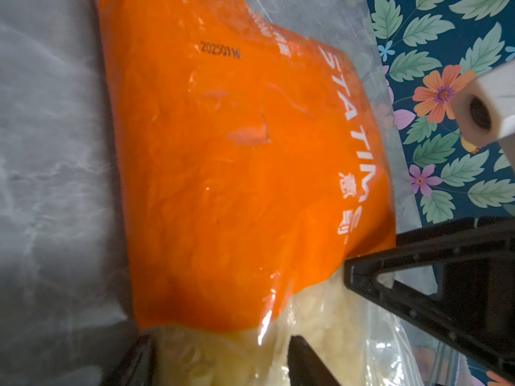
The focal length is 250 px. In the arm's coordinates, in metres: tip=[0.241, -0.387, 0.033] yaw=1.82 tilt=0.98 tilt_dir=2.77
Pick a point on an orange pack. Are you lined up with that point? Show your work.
Orange pack: at (255, 191)
Where the gripper would land if lowered straight down: (188, 343)
Error right in the picture ≈ -0.002 m
Error up in the picture ≈ 0.054 m
Picture right, in the arm's axes = (cos(yaw), sin(yaw)) = (cos(1.82), sin(1.82)) = (-0.247, 0.969)
Picture up, in the arm's axes = (-sin(yaw), cos(yaw)) = (-0.969, -0.247)
Move = error right × picture right + error up × picture up = -0.002 × (-0.247, 0.969) + 0.054 × (-0.969, -0.247) = (-0.052, -0.015) m
Target = tip + move = (0.241, -0.387) + (-0.052, -0.015) = (0.189, -0.402) m
Length of the move = √((-0.052)² + (-0.015)²) = 0.054 m
Lined up (within 0.02 m)? 0.054 ≥ 0.02, so no
